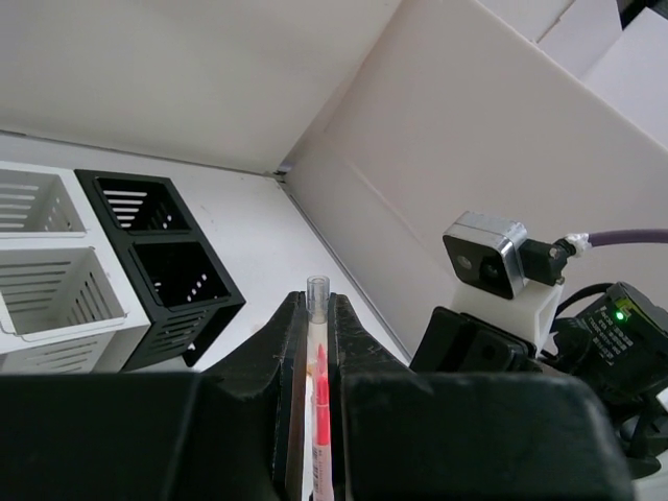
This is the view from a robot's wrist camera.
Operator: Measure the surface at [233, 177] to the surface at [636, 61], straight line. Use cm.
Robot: 163.3
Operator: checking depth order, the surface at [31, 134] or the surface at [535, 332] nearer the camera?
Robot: surface at [535, 332]
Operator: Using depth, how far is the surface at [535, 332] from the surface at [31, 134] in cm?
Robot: 70.6
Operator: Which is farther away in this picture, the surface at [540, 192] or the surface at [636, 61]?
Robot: surface at [636, 61]
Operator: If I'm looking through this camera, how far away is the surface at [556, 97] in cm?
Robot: 67.5
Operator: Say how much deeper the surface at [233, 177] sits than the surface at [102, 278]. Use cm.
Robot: 51.0
